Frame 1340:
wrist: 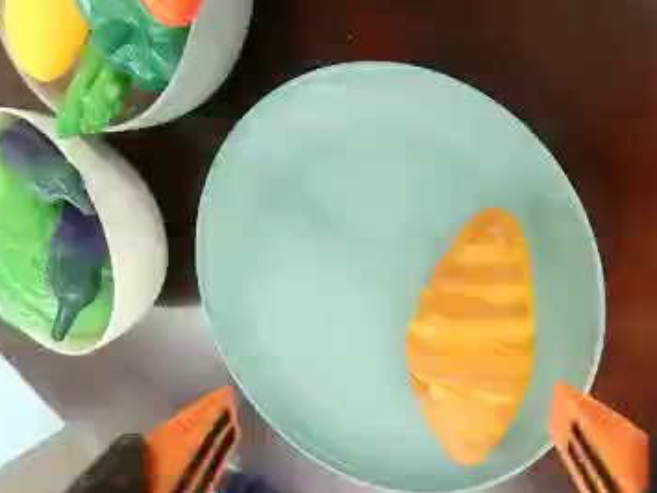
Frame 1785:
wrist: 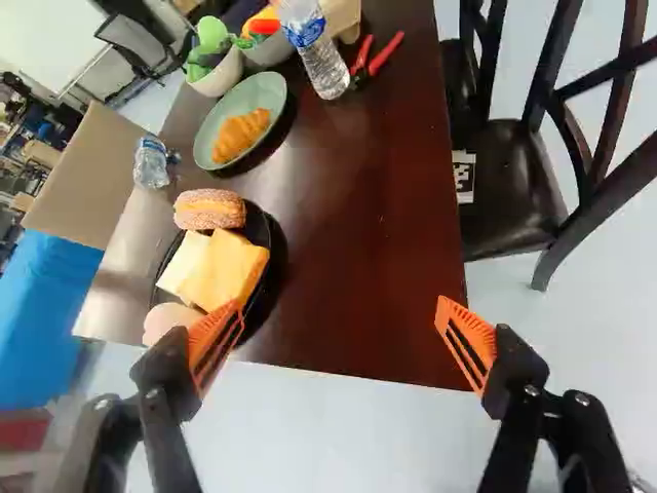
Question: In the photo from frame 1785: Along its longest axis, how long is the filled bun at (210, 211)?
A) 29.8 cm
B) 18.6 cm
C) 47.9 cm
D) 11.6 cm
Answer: D

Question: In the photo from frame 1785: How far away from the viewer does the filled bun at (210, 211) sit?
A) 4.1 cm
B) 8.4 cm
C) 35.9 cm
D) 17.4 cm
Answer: C

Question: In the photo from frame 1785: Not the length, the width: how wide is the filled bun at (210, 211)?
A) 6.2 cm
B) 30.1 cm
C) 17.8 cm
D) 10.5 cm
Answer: A

